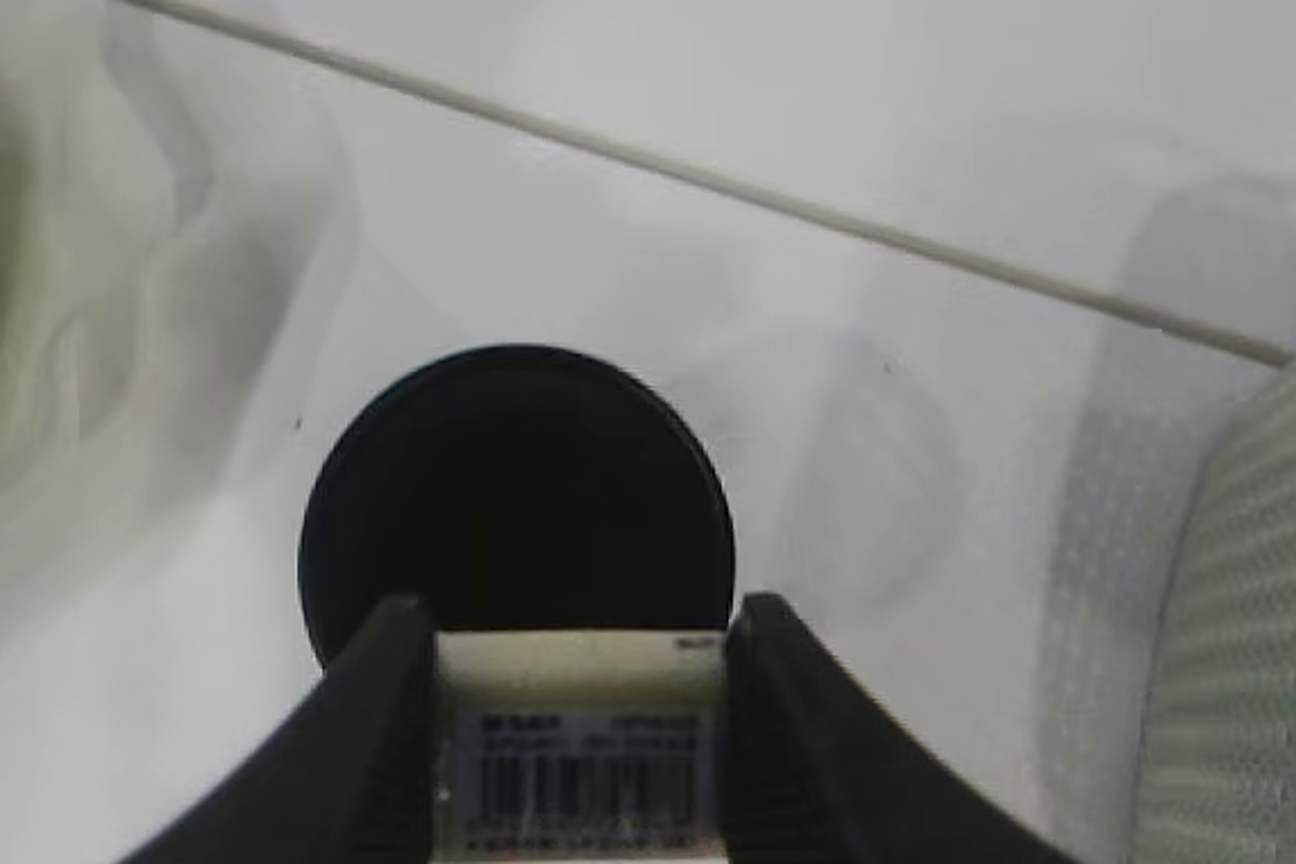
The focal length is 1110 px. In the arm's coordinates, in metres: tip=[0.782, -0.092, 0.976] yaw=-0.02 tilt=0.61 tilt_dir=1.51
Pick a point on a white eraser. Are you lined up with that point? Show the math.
White eraser: pixel (584, 783)
Where the gripper would land if lowered vertically: (574, 628)
Error right in the picture ≈ 0.000 m
Error up in the picture ≈ -0.015 m
Picture right, in the arm's axes = (cos(yaw), sin(yaw)) = (cos(-0.02), sin(-0.02)) = (1.000, -0.020)
Picture up, in the arm's axes = (-sin(yaw), cos(yaw)) = (0.020, 1.000)
Move = error right * picture right + error up * picture up = 0.000 * (1.000, -0.020) + (-0.015) * (0.020, 1.000) = (0.000, -0.015) m
New position = tip + move = (0.782, -0.092) + (0.000, -0.015) = (0.782, -0.107) m
Distance to move = sqrt(0.000^2 + (-0.015)^2) = 0.015 m
Lined up (within 0.02 m)? 0.015 < 0.02, so yes
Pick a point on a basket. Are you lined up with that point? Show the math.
Basket: pixel (1240, 663)
Where the gripper would land if lowered vertically: (574, 628)
Error right in the picture ≈ 0.155 m
Error up in the picture ≈ -0.012 m
Picture right, in the arm's axes = (cos(yaw), sin(yaw)) = (cos(-0.02), sin(-0.02)) = (1.000, -0.020)
Picture up, in the arm's axes = (-sin(yaw), cos(yaw)) = (0.020, 1.000)
Move = error right * picture right + error up * picture up = 0.155 * (1.000, -0.020) + (-0.012) * (0.020, 1.000) = (0.155, -0.015) m
New position = tip + move = (0.782, -0.092) + (0.155, -0.015) = (0.937, -0.107) m
Distance to move = sqrt(0.155^2 + (-0.015)^2) = 0.156 m
Lined up (within 0.02 m)? 0.156 >= 0.02, so no
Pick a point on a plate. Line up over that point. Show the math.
Plate: pixel (148, 234)
Where the gripper would land if lowered vertically: (574, 628)
Error right in the picture ≈ -0.107 m
Error up in the picture ≈ 0.102 m
Picture right, in the arm's axes = (cos(yaw), sin(yaw)) = (cos(-0.02), sin(-0.02)) = (1.000, -0.020)
Picture up, in the arm's axes = (-sin(yaw), cos(yaw)) = (0.020, 1.000)
Move = error right * picture right + error up * picture up = -0.107 * (1.000, -0.020) + 0.102 * (0.020, 1.000) = (-0.105, 0.104) m
New position = tip + move = (0.782, -0.092) + (-0.105, 0.104) = (0.677, 0.012) m
Distance to move = sqrt((-0.105)^2 + 0.104^2) = 0.148 m
Lined up before the move (within 0.02 m)? 0.148 >= 0.02, so no
